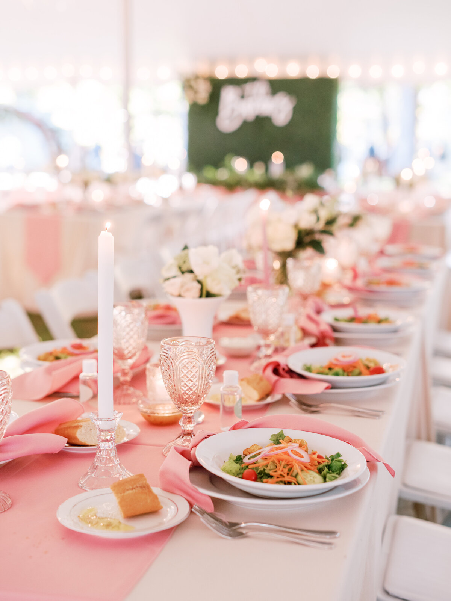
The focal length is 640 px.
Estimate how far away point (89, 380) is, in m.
1.22
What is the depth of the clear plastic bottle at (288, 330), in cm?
163.3
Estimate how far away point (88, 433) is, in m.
1.01
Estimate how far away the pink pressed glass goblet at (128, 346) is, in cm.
129.1
